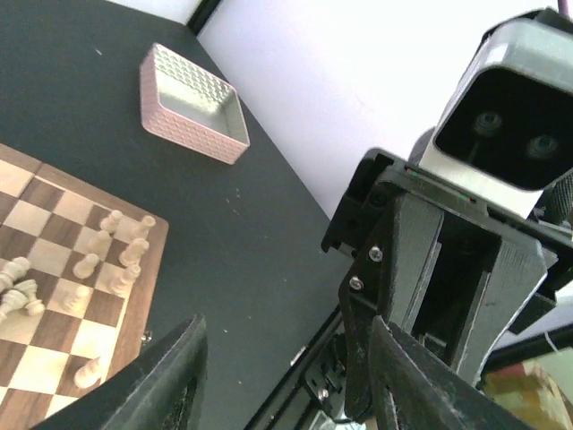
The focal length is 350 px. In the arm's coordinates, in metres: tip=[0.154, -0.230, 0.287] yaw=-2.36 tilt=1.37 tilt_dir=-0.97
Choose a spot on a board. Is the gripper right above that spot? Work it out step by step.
Board: pixel (52, 212)
Spot straight below the gripper: below the image
Gap right in the image ≈ -0.086 m
Gap up in the image ≈ 0.200 m
Image right, in the arm's axes = (cos(yaw), sin(yaw)) = (cos(-2.36), sin(-2.36)) = (-0.710, -0.704)
Image up, in the arm's axes = (-sin(yaw), cos(yaw)) = (0.704, -0.710)
Move = gap right × image right + gap up × image up = -0.086 × (-0.710, -0.704) + 0.200 × (0.704, -0.710) = (0.202, -0.081) m
Target = tip + move = (0.154, -0.230) + (0.202, -0.081) = (0.356, -0.311) m
Length of the move = √(0.202² + (-0.081)²) = 0.218 m
Lined up (within 0.02 m)? 0.218 ≥ 0.02, so no
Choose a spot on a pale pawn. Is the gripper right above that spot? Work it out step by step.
Pale pawn: pixel (130, 257)
Spot straight below the gripper: below the image
Gap right in the image ≈ -0.006 m
Gap up in the image ≈ 0.183 m
Image right, in the arm's axes = (cos(yaw), sin(yaw)) = (cos(-2.36), sin(-2.36)) = (-0.710, -0.704)
Image up, in the arm's axes = (-sin(yaw), cos(yaw)) = (0.704, -0.710)
Move = gap right × image right + gap up × image up = -0.006 × (-0.710, -0.704) + 0.183 × (0.704, -0.710) = (0.133, -0.126) m
Target = tip + move = (0.154, -0.230) + (0.133, -0.126) = (0.287, -0.356) m
Length of the move = √(0.133² + (-0.126)²) = 0.183 m
Lined up (within 0.02 m)? 0.183 ≥ 0.02, so no
